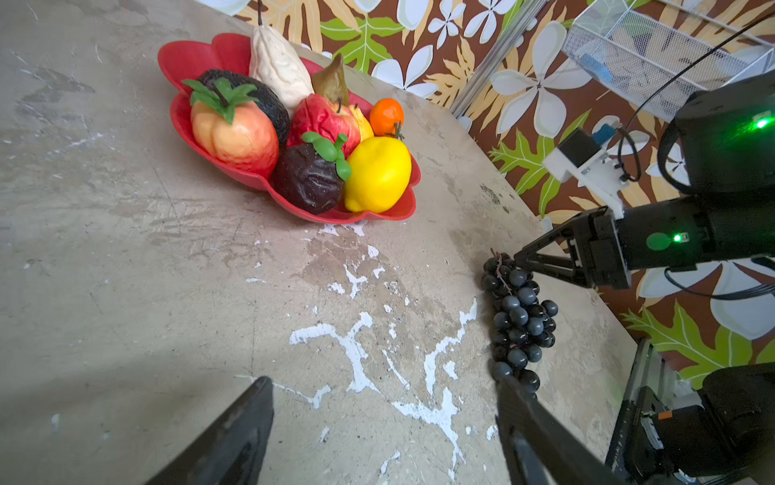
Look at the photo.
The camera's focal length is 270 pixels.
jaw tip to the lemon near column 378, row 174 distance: 19.0 centimetres
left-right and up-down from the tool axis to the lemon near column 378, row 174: left: 0.4 centimetres, then up: 2.6 centimetres
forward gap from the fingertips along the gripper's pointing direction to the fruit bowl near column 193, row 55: 21.8 centimetres
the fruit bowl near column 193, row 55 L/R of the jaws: left
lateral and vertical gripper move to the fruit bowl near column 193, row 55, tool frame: left: 16.3 centimetres, then up: 11.6 centimetres
